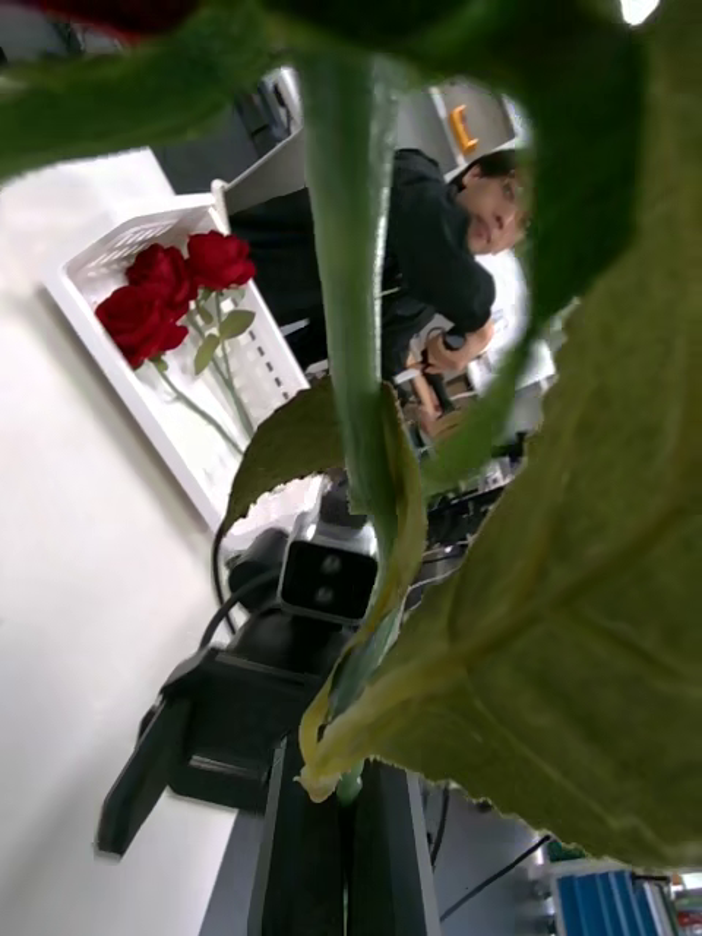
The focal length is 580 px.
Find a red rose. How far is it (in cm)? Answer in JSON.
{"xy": [215, 261], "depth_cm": 68.7}
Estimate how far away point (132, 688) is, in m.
0.477
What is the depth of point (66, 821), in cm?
38.4
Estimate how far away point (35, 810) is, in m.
0.368
